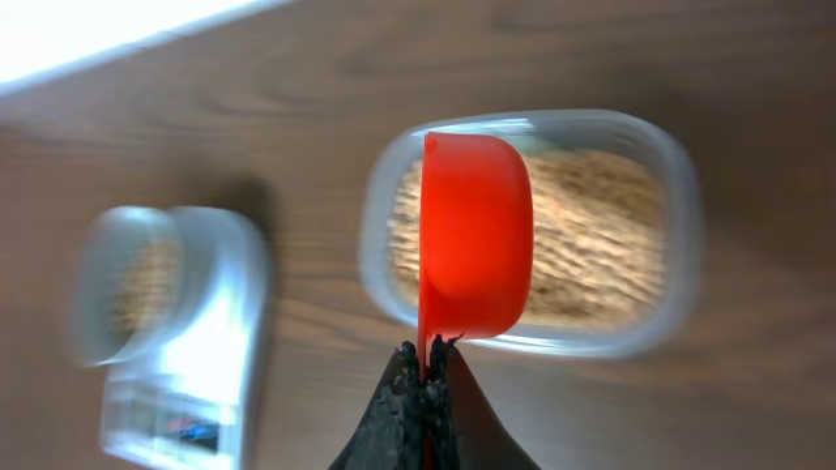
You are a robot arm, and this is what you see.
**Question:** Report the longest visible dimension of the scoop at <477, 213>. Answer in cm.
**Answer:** 5.5

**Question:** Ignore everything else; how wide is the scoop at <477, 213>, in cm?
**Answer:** 2.9

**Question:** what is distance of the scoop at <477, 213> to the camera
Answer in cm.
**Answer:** 10.6

